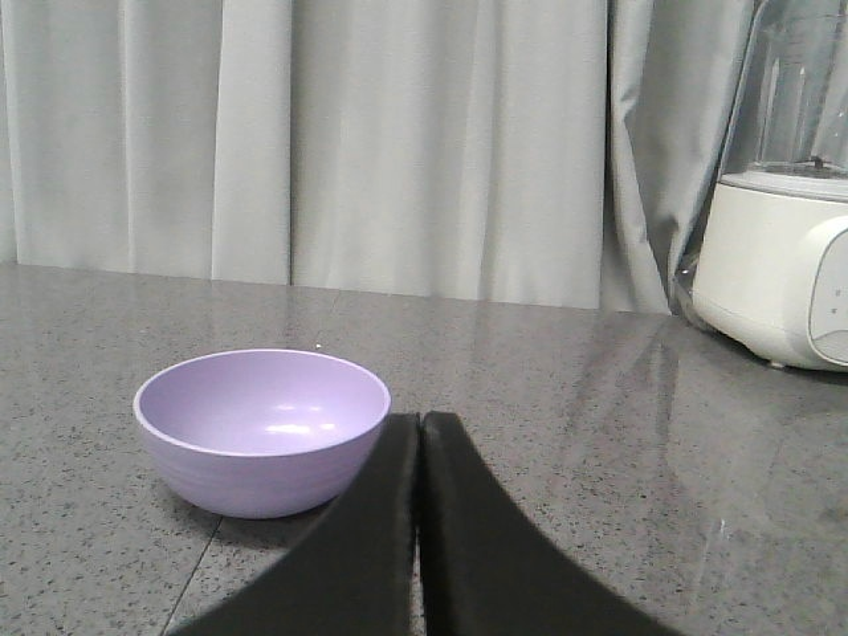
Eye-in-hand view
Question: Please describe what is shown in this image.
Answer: A light purple bowl rests on a speckled grey surface in front of a pale grey curtain, with a white appliance with a clear upper section at the right and a dark gripper at the bottom.

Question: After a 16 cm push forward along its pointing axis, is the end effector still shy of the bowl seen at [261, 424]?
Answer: yep

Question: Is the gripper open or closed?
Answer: The gripper appears to be closed.

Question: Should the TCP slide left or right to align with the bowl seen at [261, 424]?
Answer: left

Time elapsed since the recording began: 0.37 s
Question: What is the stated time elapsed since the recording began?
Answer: 0.37 s

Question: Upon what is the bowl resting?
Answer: On a speckled grey surface

